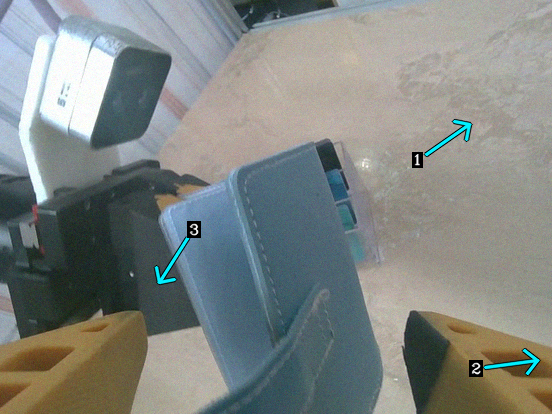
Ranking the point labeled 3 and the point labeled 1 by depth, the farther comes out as the point labeled 1.
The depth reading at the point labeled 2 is 2.7 inches.
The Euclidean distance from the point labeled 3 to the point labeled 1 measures 14.1 inches.
